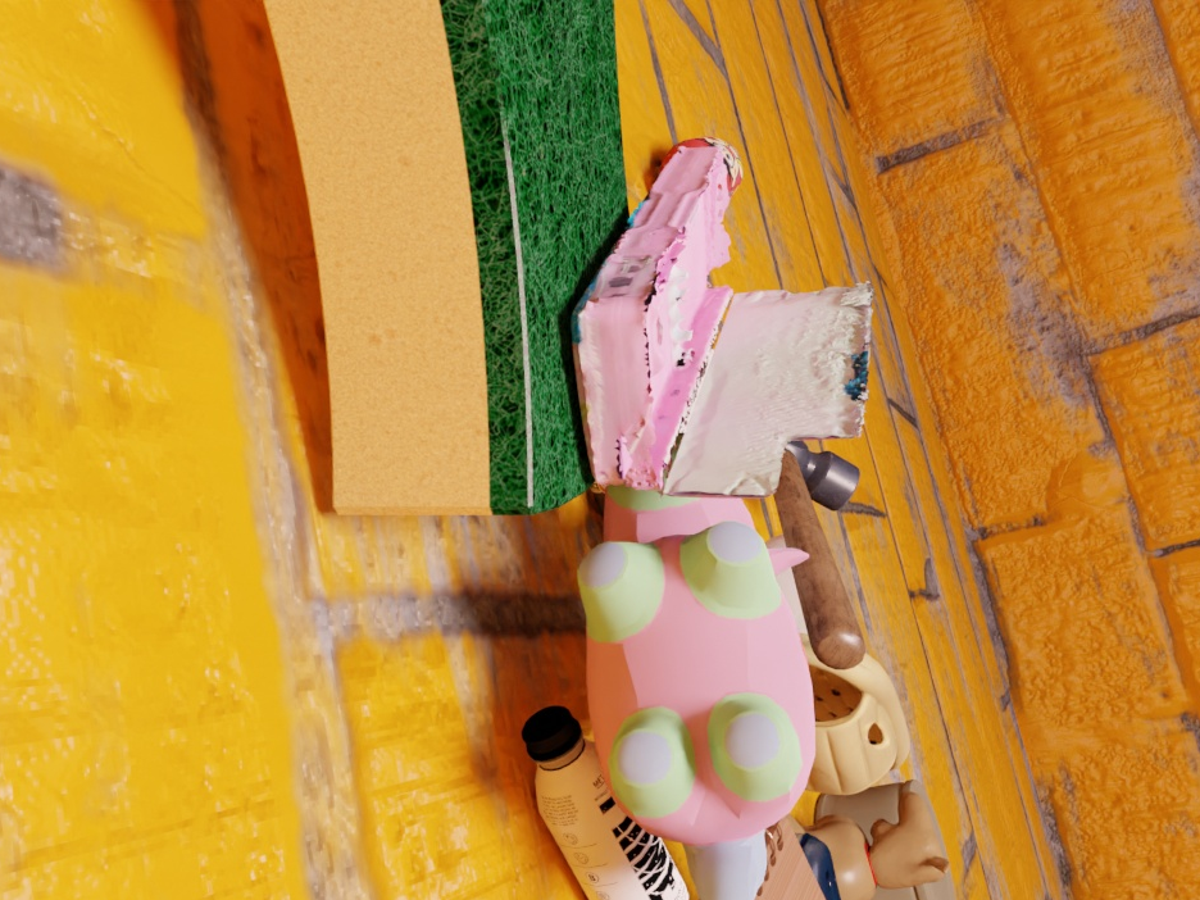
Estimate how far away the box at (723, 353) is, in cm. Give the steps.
Edges: (723, 141), (723, 496)
Real span: about 15.8 cm
Apparent span = 496 - 141 = 355 px
Focal length: about 1180 px
Depth = focal length * real span / apparent span = 1180 * 15.8 / 355 = 52.5 cm
